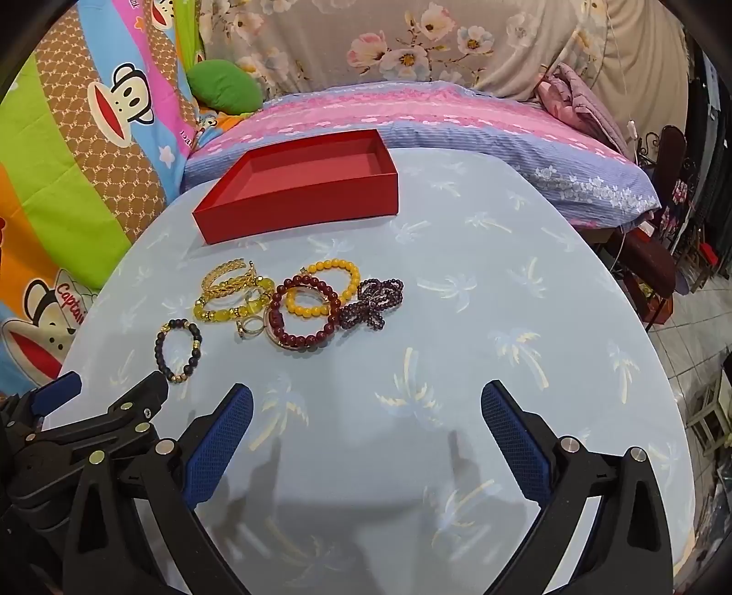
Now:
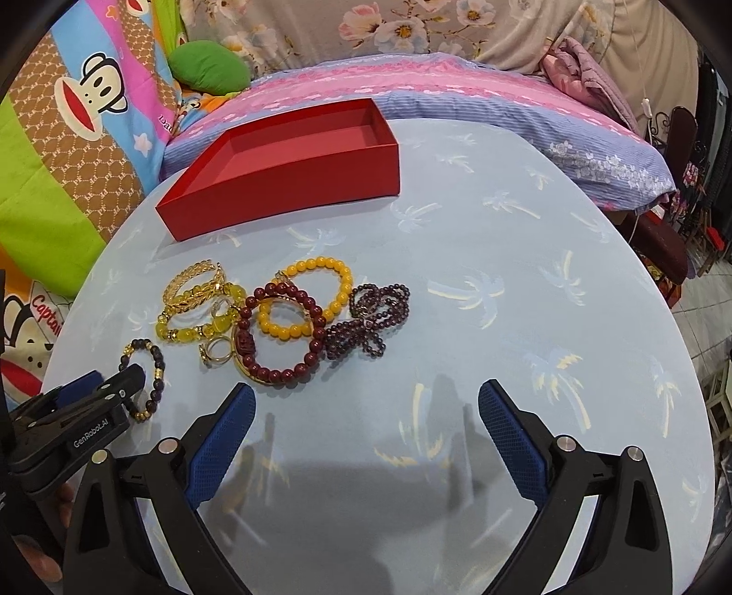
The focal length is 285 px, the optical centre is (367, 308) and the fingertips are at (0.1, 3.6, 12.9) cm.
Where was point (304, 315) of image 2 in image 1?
[322, 301]
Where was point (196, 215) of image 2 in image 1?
[228, 223]
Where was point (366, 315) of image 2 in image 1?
[371, 298]
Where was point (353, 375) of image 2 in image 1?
[359, 342]
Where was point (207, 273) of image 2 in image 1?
[239, 269]
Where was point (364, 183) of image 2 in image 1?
[369, 204]
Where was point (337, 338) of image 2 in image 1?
[348, 315]
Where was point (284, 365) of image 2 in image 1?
[308, 332]
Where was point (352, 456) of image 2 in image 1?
[357, 398]
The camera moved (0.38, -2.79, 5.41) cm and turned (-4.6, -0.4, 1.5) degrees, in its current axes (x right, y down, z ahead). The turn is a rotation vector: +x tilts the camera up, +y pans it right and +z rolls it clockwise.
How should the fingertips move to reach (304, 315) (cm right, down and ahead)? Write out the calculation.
Match in image 1: (322, 301)
Lens distortion: small
Corrected for the turn = (322, 301) rotated by (4.6, 0.4, -1.5) degrees = (323, 279)
Disparity in y = 279 - 315 = -36 px
Pixels from centre = 279 - 308 = -29 px
Depth = (focal length * move down - pixels from centre * move ahead) / disparity = (285 * (-2.79) - (-29) * 5.41) / (-36) = (-795.15 - (-156.89)) / (-36) = -638.26 / (-36) = 17.7 cm
Right of the camera = (x - centre x) * depth / focal length = (304 - 367) * 17.7 / 285 = -3.9 cm
Down from the camera = (y - centre y) * depth / focal length = (315 - 308) * 17.7 / 285 = 0.4 cm
Offset = (right, down, depth) - fingertips = (-3.9, 0.4, 17.7) - (0.1, 3.6, 12.9) = (-4.0, -3.2, 4.8) cm
Would closing now pinch that exact spot? no
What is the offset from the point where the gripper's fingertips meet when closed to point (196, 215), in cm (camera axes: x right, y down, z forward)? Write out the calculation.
Match in image 1: (228, 223)
Lens distortion: too large to triangulate
Depth by eye: about 23.0 cm
Right of the camera: about -16.6 cm
Down from the camera: about -9.0 cm
Offset = (right, down, depth) - fingertips = (-16.6, -9.0, 23.0) - (0.1, 3.6, 12.9) = (-16.7, -12.6, 10.1) cm
Would closing now pinch that exact spot? no
